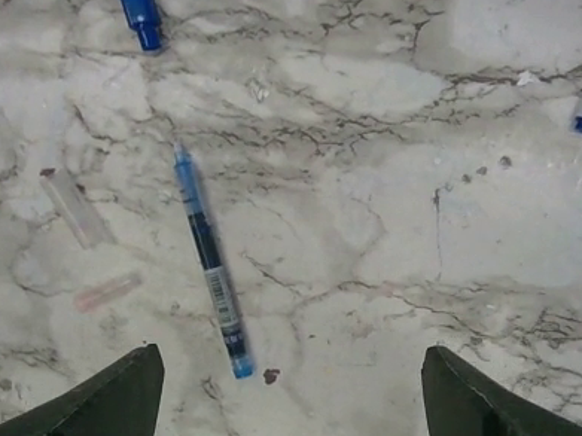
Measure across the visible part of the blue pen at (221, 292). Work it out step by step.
Physical size ~ 12.0 cm
Edges: (177, 143), (246, 377)
Size in the image = sqrt((246 - 177)**2 + (377 - 143)**2) = 244 px
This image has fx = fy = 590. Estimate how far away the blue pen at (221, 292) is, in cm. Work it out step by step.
Distance = focal length * physical size / size in the image = 590 * 12.0 / 244 = 29.0 cm
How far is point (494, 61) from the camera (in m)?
0.262
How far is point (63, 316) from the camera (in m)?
0.309
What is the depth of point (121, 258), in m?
0.300
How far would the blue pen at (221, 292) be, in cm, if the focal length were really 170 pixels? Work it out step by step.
Distance = focal length * physical size / size in the image = 170 * 12.0 / 244 = 8.4 cm
